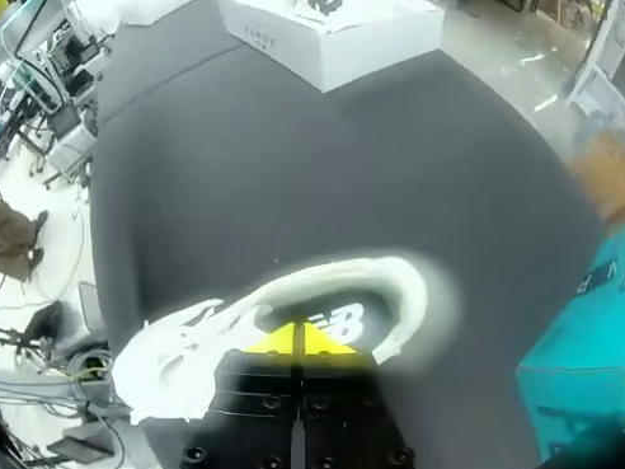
Next: the spot at pixel (155,393) or the spot at pixel (277,134), which is closer to the camera?
[A] the spot at pixel (277,134) [B] the spot at pixel (155,393)
B
Looking at this photo, would you say the spot at pixel (308,190) is nearer to the camera than the spot at pixel (94,287)?
[A] No [B] Yes
B
For this image, is the camera closer to the spot at pixel (78,215) or not, when compared with the spot at pixel (192,212)?
[A] Yes [B] No
B
What distance separates the spot at pixel (161,281) from the camera?
[A] 26.5 cm [B] 17.7 cm
A
How far apart, point to point, are the spot at pixel (155,393) and the spot at pixel (192,212)?
[A] 20.4 cm [B] 13.2 cm
A
How distant is the spot at pixel (308,190) from the spot at pixel (78,215)?
[A] 278.7 cm [B] 428.3 cm [C] 181.4 cm
C
